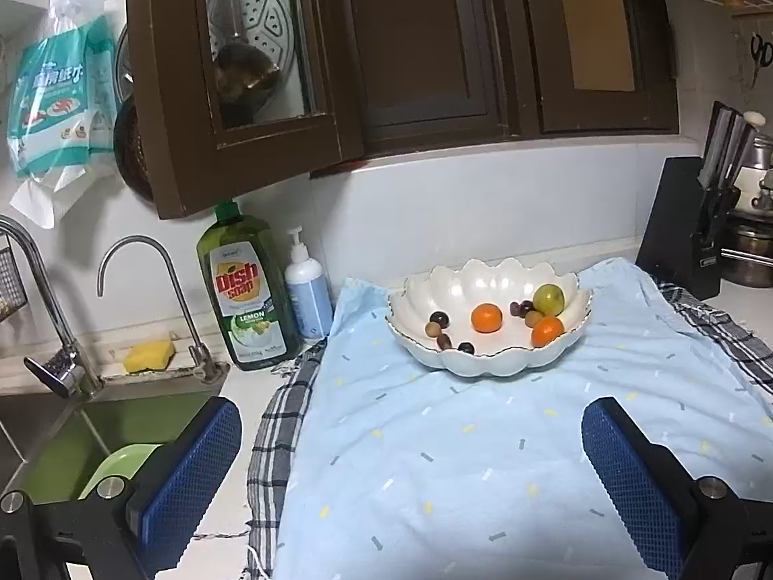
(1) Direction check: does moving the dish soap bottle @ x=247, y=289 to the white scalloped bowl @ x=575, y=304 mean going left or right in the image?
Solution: Right
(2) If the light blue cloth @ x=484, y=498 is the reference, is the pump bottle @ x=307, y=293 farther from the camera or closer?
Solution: Farther
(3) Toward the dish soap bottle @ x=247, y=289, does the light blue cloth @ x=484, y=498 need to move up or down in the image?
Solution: Up
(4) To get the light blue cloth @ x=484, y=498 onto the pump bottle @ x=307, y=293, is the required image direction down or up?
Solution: Up
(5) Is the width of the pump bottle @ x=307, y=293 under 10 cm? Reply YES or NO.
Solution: YES
